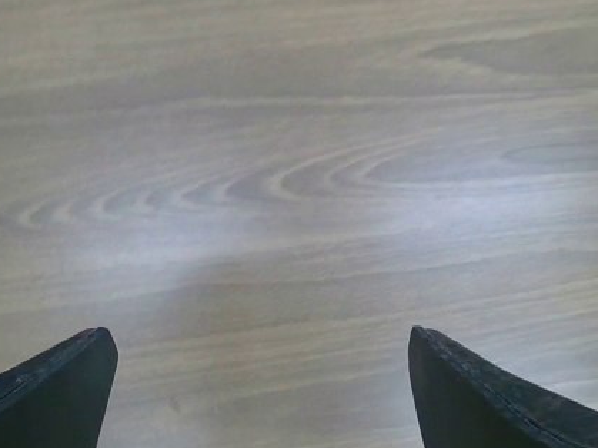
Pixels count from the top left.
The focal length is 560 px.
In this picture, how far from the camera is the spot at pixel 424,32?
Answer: 0.387m
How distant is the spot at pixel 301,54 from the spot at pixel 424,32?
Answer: 0.085m
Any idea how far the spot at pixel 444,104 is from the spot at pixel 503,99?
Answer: 0.042m
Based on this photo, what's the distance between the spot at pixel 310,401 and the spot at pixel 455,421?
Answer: 0.259m
